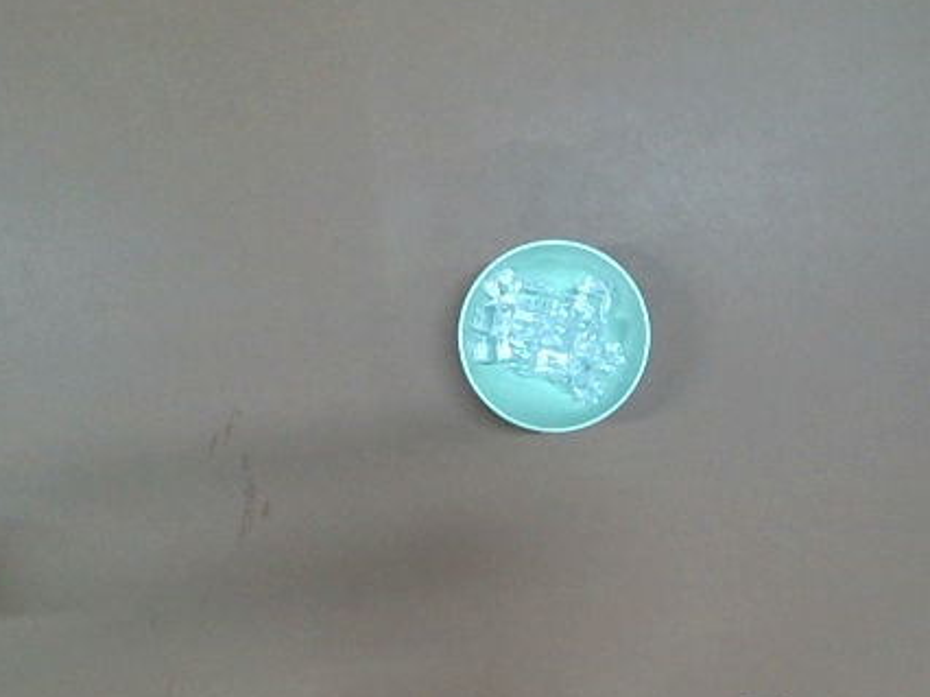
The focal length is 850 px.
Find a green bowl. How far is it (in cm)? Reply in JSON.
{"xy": [535, 405], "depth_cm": 62.3}
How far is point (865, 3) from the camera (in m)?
0.61
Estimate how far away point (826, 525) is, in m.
0.67
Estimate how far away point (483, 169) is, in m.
0.62
